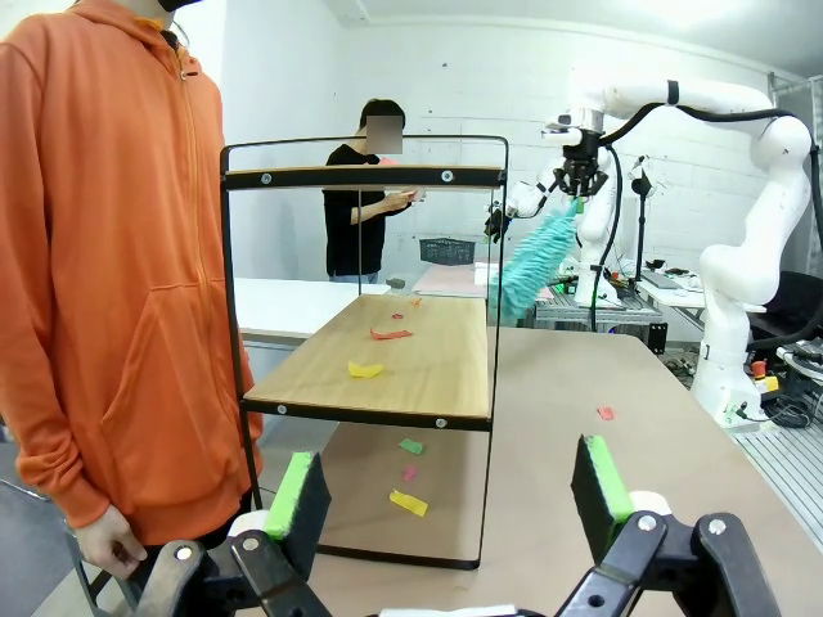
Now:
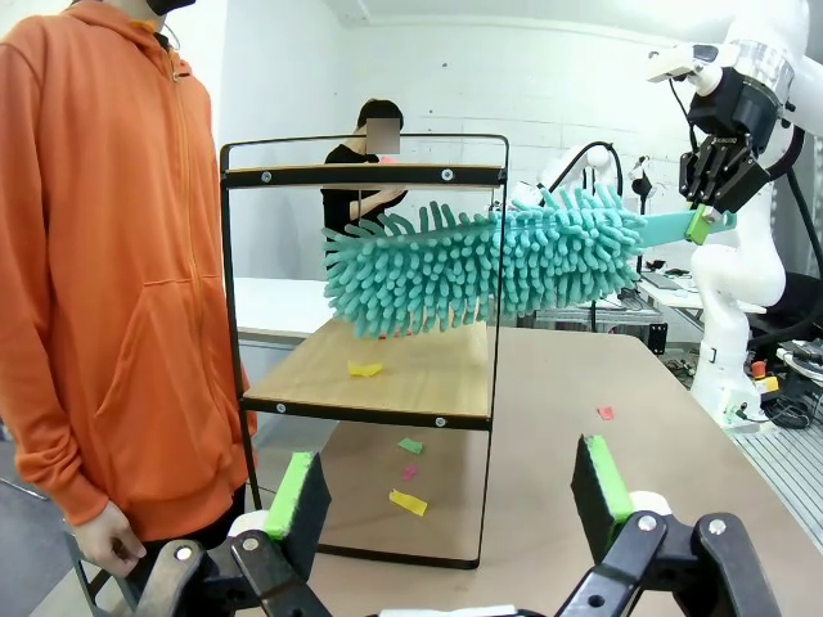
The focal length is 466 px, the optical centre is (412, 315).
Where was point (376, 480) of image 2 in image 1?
[376, 480]
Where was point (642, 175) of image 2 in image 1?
[641, 175]
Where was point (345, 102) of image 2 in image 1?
[345, 102]
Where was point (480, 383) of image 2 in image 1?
[480, 384]
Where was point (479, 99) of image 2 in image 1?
[478, 99]
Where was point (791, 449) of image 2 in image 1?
[791, 448]
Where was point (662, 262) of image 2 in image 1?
[662, 262]
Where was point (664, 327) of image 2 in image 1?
[664, 326]
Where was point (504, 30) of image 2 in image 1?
[504, 30]
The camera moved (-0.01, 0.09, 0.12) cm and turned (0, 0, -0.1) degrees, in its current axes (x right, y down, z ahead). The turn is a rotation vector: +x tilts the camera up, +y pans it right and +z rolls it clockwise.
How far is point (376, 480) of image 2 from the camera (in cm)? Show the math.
In image 1: (376, 480)
Lens distortion: small
Corrected for the turn = (376, 480) rotated by (0, 0, 0.1) degrees = (376, 480)
Parallax in x = 376 - 376 = 0 px, too small to triangulate
Depth: about 52.0 cm
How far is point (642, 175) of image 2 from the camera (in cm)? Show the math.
In image 1: (641, 175)
Lens distortion: too large to triangulate
Depth: about 216.8 cm
